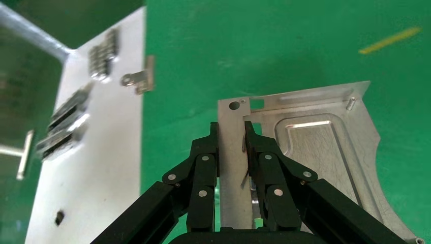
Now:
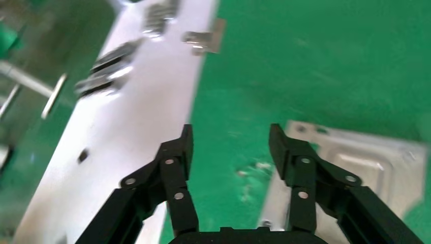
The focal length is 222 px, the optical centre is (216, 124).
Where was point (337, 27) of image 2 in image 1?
[249, 41]
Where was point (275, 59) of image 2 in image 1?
[204, 84]
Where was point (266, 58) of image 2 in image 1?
[197, 85]
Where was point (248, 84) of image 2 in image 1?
[186, 114]
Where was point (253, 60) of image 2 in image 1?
[186, 89]
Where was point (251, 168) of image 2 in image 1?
hidden
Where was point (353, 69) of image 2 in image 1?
[271, 79]
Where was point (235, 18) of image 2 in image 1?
[162, 51]
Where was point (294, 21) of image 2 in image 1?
[213, 43]
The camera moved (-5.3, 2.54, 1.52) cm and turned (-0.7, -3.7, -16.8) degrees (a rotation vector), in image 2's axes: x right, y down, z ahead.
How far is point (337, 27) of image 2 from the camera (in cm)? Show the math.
In image 1: (249, 41)
Lens distortion: small
Corrected for the turn = (249, 41) rotated by (0.7, 3.7, 16.8) degrees = (287, 52)
Disparity in x = 287 - 337 = -50 px
Pixels from centre = 287 - 216 = 71 px
Depth = (focal length · move right - pixels from centre · move ahead) / disparity = (222 · (-5.3) - 71 · 1.52) / (-50) = (-1176.6 - 107.92) / (-50) = -1284.52 / (-50) = 25.7 cm
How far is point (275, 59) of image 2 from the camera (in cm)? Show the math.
In image 1: (204, 84)
Lens distortion: small
Corrected for the turn = (204, 84) rotated by (0.7, 3.7, 16.8) degrees = (231, 82)
Disparity in x = 231 - 275 = -44 px
Pixels from centre = 231 - 216 = 15 px
Depth = (focal length · move right - pixels from centre · move ahead) / disparity = (222 · (-5.3) - 15 · 1.52) / (-44) = (-1176.6 - 22.8) / (-44) = -1199.4 / (-44) = 27.3 cm
